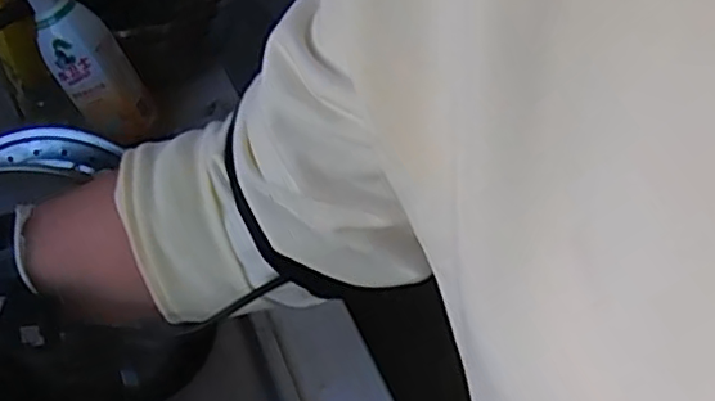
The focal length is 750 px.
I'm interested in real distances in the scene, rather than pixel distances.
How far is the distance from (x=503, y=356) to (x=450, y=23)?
4.76 inches

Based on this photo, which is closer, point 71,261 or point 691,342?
point 691,342

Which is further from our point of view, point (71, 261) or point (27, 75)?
point (27, 75)

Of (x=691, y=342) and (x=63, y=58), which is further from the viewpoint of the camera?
(x=63, y=58)

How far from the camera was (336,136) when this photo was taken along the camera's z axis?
0.331m

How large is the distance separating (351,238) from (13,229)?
224mm

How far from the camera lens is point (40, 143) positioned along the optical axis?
0.705 metres

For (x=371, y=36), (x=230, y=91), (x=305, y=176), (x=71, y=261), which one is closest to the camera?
(x=371, y=36)

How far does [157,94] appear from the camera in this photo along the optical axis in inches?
32.76

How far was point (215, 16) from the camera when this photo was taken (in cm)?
85.9

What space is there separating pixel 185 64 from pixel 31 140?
0.745ft

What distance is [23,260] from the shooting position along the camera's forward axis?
42.5cm

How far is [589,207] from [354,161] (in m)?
0.123

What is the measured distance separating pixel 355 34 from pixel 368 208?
94 mm

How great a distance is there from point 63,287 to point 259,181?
6.24 inches

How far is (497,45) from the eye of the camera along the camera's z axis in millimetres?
242

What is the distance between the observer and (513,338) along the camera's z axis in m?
0.279

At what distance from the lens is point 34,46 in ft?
2.494

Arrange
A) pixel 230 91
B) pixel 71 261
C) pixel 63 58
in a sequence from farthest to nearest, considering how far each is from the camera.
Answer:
pixel 230 91
pixel 63 58
pixel 71 261

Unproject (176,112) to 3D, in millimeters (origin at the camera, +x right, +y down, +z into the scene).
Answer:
(-210, -104, 855)

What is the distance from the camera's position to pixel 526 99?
241mm

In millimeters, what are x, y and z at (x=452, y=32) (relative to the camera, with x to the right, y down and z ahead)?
(29, -54, 253)

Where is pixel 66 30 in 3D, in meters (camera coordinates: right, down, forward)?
(-0.296, -0.176, 0.730)
